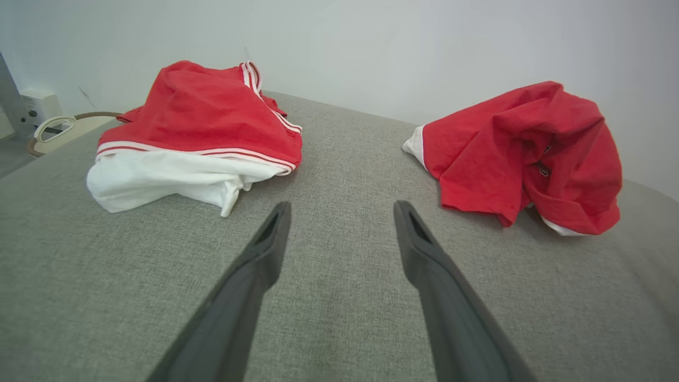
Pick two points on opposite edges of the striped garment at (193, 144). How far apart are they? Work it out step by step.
True span ≈ 16.2 cm
Opposite edges: (105, 209), (262, 94)
Span in pixels = √((262 - 105)² + (209 - 94)²) = 195 px
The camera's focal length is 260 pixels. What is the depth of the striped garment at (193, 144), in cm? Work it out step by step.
Depth = focal length × true span / span in pixels = 260 × 16.2 / 195 = 21.6 cm
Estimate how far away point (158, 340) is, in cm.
13.8
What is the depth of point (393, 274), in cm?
18.8
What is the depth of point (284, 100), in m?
0.43
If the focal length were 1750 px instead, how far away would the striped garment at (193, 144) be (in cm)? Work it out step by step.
Depth = focal length × true span / span in pixels = 1750 × 16.2 / 195 = 145.4 cm
